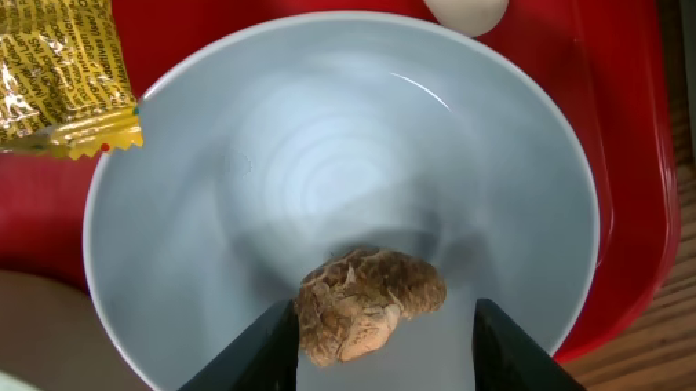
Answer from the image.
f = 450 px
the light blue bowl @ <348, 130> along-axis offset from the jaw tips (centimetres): 6
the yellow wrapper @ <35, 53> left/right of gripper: left
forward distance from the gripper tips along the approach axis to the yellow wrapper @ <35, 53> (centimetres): 1
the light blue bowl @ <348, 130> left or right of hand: left
